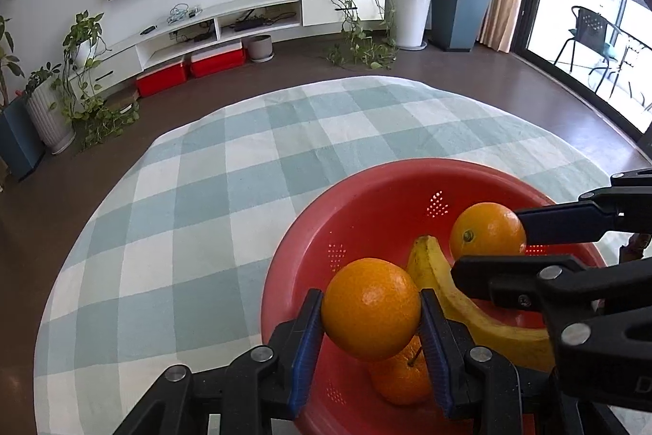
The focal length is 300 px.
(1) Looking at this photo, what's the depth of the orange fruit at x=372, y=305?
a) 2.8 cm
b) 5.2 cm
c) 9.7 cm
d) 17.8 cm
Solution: c) 9.7 cm
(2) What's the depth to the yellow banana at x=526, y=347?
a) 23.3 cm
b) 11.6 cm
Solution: b) 11.6 cm
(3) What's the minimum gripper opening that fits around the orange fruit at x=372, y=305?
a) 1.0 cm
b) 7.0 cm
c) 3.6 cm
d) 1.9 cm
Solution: c) 3.6 cm
